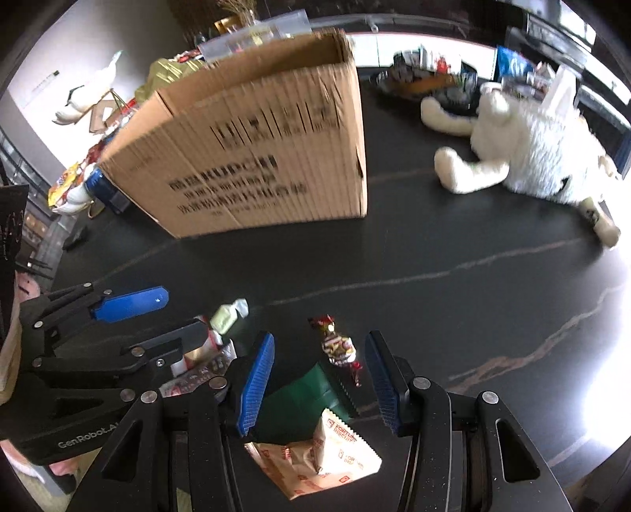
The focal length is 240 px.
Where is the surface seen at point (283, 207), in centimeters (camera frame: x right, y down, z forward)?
(-3.3, -5.9, 21.8)

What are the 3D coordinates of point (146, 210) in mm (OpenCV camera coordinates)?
(-189, -66, 210)

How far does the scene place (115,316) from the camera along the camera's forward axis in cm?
11.9

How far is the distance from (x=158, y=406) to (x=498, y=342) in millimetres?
231

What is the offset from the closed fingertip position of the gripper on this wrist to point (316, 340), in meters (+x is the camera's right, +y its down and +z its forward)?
(-0.003, 0.020, 0.065)

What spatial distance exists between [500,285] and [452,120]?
23.0cm

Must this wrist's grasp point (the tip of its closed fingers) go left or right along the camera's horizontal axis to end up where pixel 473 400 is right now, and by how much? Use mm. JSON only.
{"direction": "right", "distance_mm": 56}

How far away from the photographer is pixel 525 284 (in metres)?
0.172

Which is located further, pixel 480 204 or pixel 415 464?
pixel 480 204

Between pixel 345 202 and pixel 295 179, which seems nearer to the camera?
pixel 295 179

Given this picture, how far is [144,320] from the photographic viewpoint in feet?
0.773

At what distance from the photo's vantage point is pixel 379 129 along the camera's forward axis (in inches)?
11.39

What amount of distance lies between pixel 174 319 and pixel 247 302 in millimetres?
94

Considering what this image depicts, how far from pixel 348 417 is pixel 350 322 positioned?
0.077m

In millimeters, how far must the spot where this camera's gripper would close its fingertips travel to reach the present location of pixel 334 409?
75

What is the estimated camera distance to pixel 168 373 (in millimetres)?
202

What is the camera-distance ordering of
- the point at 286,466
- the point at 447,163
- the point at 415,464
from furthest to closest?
the point at 447,163
the point at 286,466
the point at 415,464

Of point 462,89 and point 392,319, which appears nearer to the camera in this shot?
point 392,319

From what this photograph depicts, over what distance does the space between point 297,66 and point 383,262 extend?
0.231m

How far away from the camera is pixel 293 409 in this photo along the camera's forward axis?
6.45 inches

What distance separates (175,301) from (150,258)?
9.3cm

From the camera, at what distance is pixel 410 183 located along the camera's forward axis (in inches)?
9.47

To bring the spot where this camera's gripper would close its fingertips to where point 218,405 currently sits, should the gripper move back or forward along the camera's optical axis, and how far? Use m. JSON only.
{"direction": "back", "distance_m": 0.061}

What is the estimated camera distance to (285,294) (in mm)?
216

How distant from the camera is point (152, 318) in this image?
234mm

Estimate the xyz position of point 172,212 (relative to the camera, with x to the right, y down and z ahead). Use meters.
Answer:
(-0.154, -0.062, 0.218)

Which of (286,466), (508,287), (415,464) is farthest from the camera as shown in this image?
(508,287)
